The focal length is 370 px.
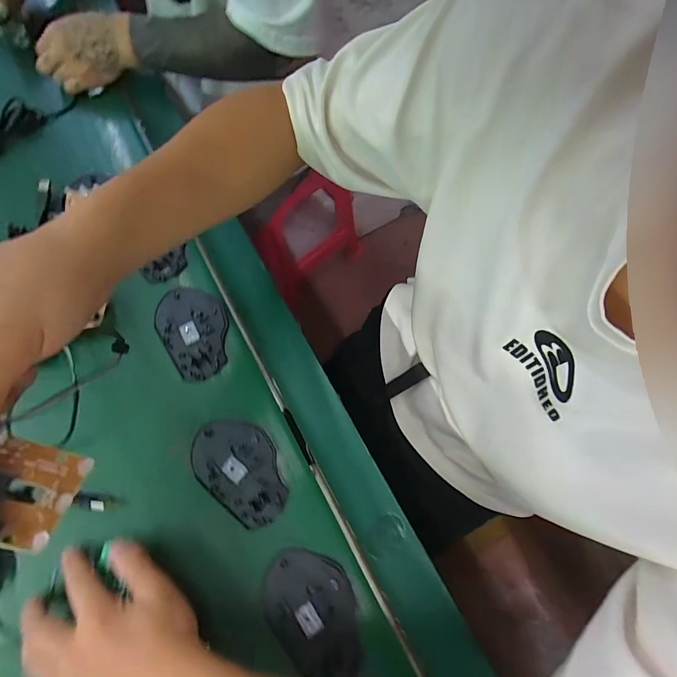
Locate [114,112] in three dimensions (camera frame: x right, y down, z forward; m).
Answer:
(-0.334, -0.338, 0.556)

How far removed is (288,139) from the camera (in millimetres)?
327

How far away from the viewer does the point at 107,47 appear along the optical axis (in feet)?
1.697

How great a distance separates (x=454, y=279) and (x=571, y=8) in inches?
7.53

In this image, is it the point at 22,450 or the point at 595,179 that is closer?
the point at 22,450

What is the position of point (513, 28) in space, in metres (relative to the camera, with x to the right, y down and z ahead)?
(0.092, -0.163, 0.193)

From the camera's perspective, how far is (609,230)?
8.24 inches

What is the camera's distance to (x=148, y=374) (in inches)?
15.85

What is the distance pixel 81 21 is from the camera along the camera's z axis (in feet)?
1.643

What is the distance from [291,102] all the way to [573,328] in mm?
288

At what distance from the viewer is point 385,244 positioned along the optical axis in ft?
4.122

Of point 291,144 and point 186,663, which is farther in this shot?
point 291,144

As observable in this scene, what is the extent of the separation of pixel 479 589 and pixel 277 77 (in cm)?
123.6

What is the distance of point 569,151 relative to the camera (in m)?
0.207

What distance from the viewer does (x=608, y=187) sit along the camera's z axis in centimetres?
20.2

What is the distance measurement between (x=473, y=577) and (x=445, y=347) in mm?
919

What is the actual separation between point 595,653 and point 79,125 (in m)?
0.785

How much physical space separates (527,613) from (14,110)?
146.2 cm

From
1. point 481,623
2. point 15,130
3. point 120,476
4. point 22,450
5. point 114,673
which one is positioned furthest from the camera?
point 481,623

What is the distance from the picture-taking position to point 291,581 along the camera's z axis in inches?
13.44

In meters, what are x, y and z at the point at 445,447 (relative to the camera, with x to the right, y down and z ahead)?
(0.142, 0.144, 0.492)

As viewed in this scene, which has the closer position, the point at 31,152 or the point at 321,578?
the point at 321,578

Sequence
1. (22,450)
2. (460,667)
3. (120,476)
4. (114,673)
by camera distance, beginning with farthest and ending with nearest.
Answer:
1. (120,476)
2. (460,667)
3. (114,673)
4. (22,450)
